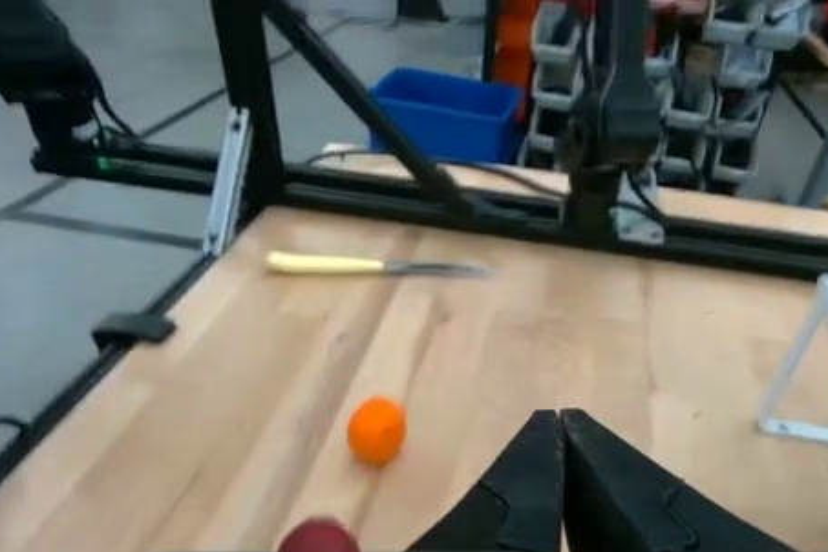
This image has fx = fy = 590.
Set the gripper width for the small orange fruit at pixel (379, 417): how wide is it? About 3.7 centimeters
Determine whether the small orange fruit at pixel (379, 417) or the red ball is closer to the camera. The red ball
Distance between the small orange fruit at pixel (379, 417) and the red ball at pixel (318, 538) please About 9.5 centimeters
